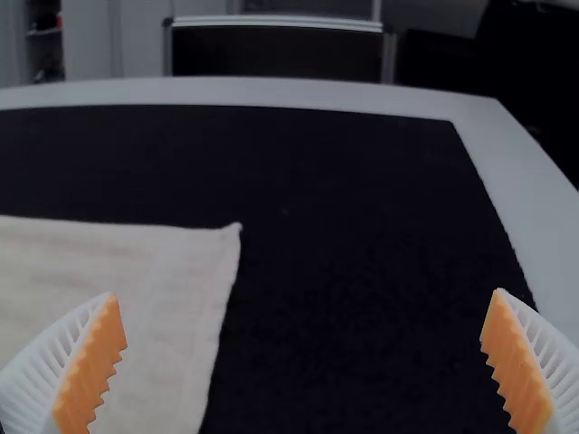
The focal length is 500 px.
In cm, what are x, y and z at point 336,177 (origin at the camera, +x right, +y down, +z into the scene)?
(5.1, -6.0, 62.0)

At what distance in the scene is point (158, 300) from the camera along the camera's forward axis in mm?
406

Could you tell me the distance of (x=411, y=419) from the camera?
1.006ft

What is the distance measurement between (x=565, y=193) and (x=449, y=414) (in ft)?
1.564

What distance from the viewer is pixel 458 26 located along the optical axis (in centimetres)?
354.0

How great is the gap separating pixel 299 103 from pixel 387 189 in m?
0.378

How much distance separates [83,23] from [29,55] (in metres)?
0.969

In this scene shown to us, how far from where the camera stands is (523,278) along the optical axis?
1.467ft

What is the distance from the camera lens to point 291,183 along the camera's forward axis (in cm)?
60.1

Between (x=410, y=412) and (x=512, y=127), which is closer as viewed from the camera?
(x=410, y=412)

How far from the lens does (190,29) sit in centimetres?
156.7

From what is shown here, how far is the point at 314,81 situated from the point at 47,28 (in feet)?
11.721

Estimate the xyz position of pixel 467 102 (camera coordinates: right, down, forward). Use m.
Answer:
(0.372, -0.269, 1.001)

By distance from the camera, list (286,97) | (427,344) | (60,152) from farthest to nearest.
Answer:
(286,97), (60,152), (427,344)

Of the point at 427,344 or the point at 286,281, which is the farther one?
the point at 286,281

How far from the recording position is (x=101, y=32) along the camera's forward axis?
333.5cm

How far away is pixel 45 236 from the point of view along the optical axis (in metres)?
0.482

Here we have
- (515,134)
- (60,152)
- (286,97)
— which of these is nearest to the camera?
(60,152)

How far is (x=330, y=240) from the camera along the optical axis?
498mm

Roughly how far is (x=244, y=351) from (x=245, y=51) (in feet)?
4.620

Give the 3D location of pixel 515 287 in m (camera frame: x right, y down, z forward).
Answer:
(0.210, 0.058, 0.435)

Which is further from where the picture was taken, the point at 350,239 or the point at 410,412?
the point at 350,239

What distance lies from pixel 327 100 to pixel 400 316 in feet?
2.051
